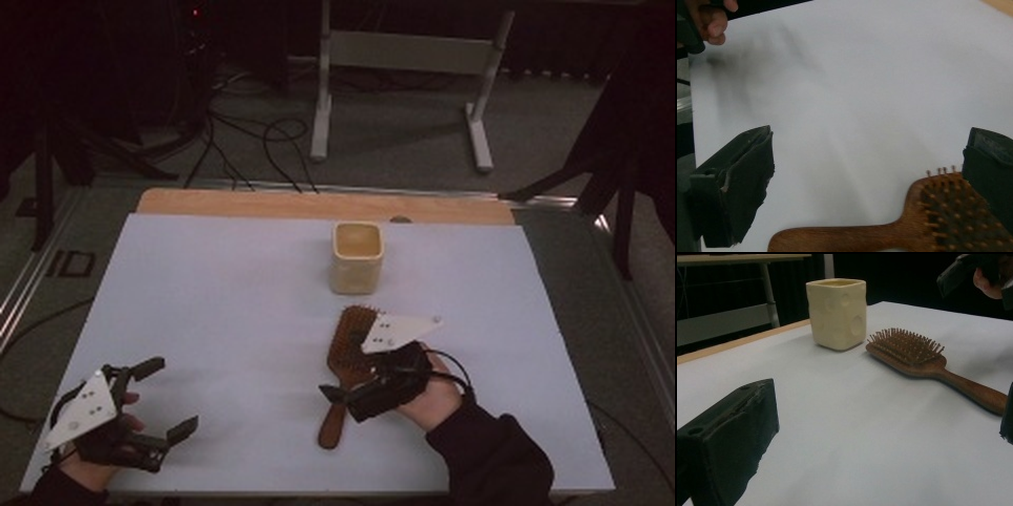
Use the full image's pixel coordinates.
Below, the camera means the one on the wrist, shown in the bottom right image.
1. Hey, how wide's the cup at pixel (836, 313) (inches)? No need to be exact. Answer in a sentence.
A gripper closing on the cup at pixel (836, 313) needs an opening of about 4 in.
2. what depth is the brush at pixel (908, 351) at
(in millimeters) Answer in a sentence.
Looking through the camera, the brush at pixel (908, 351) is about 345 mm away.
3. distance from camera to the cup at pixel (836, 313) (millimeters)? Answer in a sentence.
From where the picture was taken, the cup at pixel (836, 313) is about 366 mm away.
